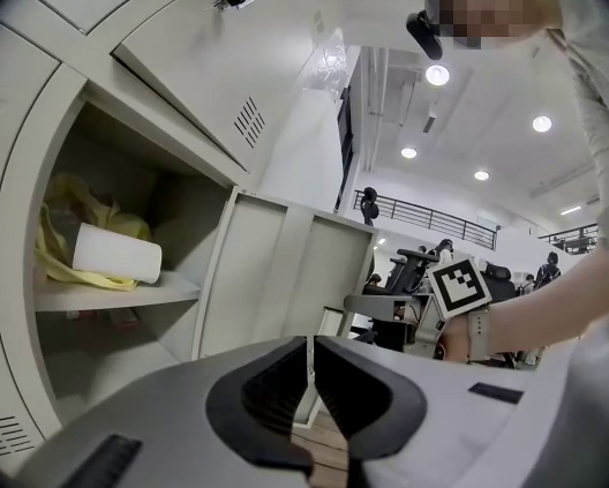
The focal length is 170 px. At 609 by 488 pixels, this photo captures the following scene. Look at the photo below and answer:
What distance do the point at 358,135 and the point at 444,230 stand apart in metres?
4.345

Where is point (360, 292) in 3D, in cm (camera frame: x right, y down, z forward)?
(9.5, 8.3, 28.1)

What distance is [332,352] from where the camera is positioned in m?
0.082

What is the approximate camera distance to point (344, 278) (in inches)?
11.21

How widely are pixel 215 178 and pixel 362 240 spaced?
26.2cm

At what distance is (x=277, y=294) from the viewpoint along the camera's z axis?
10.97 inches

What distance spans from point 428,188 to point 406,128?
95.10 inches

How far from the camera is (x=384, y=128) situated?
171.79 inches

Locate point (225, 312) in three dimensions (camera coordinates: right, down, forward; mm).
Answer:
(-143, 122, 287)

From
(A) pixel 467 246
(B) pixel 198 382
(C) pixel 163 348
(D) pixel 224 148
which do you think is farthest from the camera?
(A) pixel 467 246

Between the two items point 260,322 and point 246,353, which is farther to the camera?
point 260,322

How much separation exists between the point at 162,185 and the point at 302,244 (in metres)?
0.443

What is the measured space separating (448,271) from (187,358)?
0.527 m

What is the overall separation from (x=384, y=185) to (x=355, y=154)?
154.7 centimetres

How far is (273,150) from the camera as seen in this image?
0.347 meters

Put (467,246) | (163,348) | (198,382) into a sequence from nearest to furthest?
(198,382), (163,348), (467,246)

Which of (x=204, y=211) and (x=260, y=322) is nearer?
(x=260, y=322)

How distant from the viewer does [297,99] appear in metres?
0.359

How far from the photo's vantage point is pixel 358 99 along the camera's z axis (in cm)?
348.1

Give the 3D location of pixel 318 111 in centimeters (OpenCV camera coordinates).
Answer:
(3.4, -33.9, 38.2)

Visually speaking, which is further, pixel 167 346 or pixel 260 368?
pixel 167 346

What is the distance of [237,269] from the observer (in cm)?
28.9

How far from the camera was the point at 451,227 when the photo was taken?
16.391 feet
